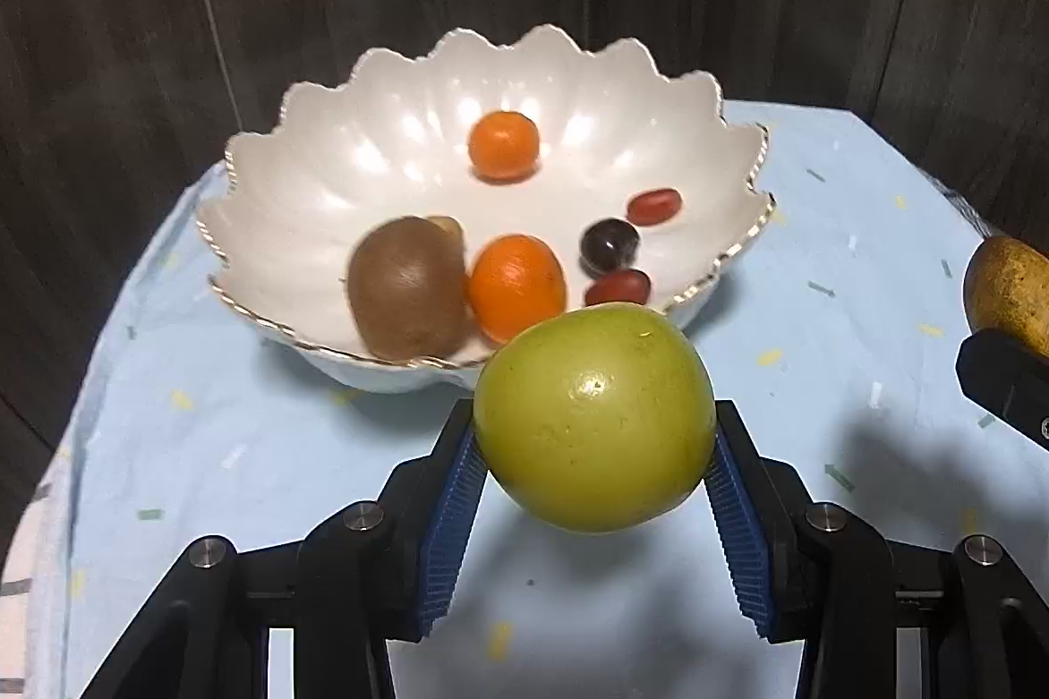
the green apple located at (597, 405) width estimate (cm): 4.4
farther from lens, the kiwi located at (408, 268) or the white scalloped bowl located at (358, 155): white scalloped bowl
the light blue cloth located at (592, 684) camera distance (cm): 14.2
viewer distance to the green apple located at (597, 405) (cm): 8.8
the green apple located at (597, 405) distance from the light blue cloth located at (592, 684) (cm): 12.4
